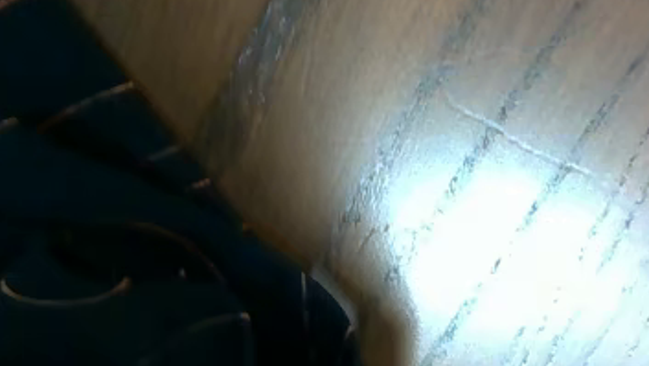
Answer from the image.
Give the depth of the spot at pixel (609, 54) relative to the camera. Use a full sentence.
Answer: The depth of the spot at pixel (609, 54) is 9.1 centimetres.
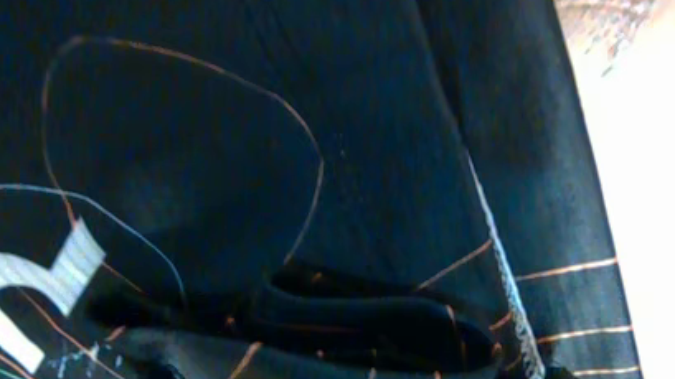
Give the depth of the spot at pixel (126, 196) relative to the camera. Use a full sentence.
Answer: The depth of the spot at pixel (126, 196) is 7.8 centimetres.
